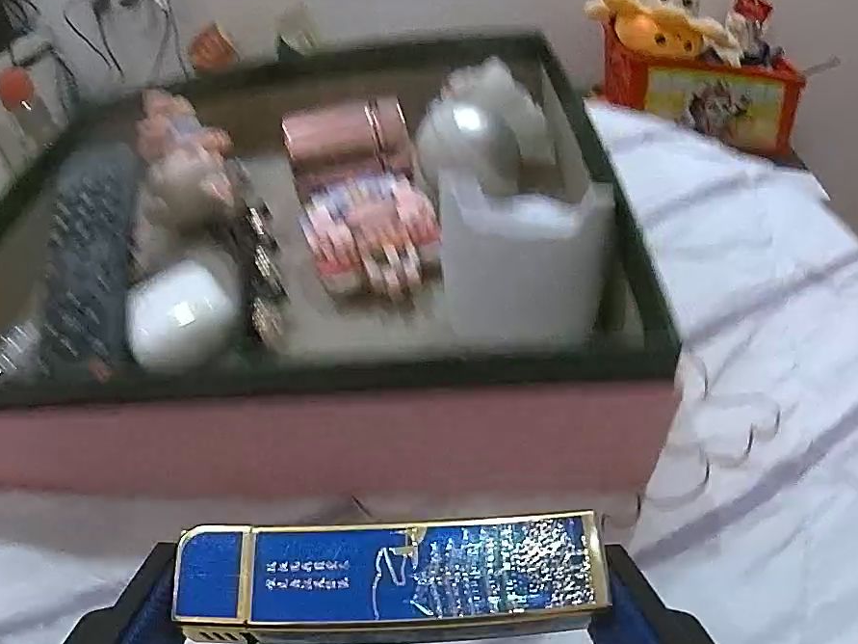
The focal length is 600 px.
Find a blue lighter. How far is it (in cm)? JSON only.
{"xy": [398, 575], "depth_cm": 9.8}
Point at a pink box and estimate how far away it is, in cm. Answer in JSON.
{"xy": [282, 438], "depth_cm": 15.7}
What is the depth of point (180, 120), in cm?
27.2
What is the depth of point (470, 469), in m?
0.161
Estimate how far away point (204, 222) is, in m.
0.283
